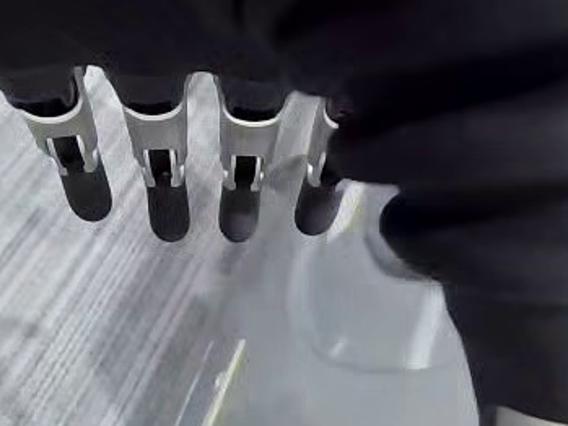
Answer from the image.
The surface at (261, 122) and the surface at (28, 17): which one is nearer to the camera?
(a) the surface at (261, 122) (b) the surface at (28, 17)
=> b
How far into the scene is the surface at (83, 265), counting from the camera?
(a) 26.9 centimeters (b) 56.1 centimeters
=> b
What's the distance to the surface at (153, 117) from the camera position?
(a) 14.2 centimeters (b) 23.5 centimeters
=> a
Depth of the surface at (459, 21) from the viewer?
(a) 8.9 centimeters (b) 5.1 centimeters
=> b
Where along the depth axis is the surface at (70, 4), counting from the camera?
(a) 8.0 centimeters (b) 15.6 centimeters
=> a
